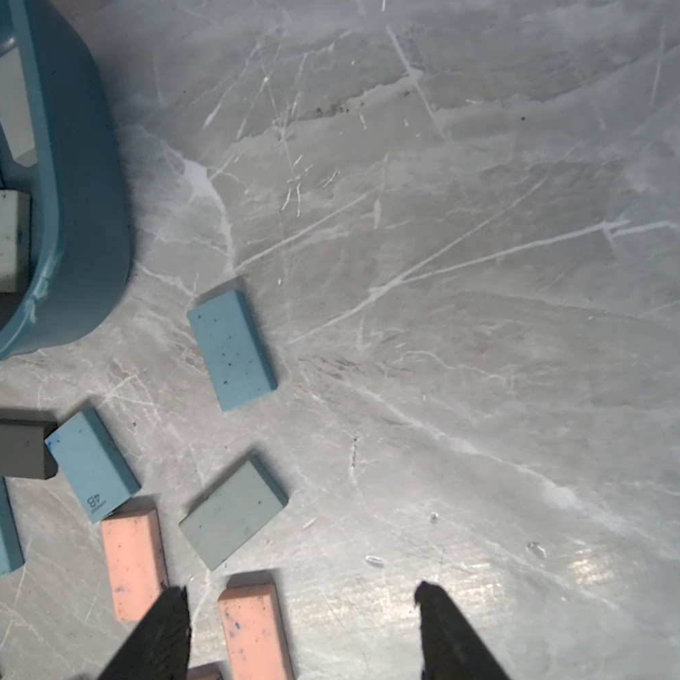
Should the hand be moved left or right to match up with the pink eraser at (247, 606)? Left.
camera to the pink eraser at (247, 606) distance pls 19.8cm.
How far away from the fingertips is the grey-blue eraser at (239, 368)? 11.5cm.
